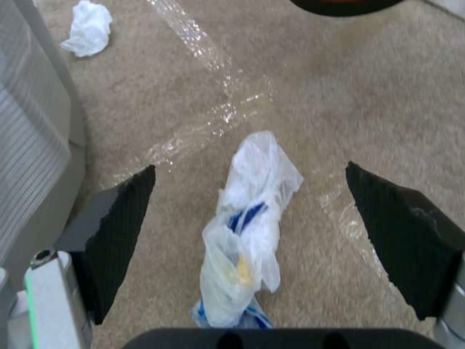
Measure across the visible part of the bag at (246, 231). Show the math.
Physical span ~ 6.0 cm
Endpoints: (208, 223), (279, 239)
Apparent span = sqrt((279 - 208)**2 + (239 - 223)**2) = 73 px
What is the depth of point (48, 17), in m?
0.524
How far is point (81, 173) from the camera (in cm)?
24.1
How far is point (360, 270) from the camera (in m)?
0.205
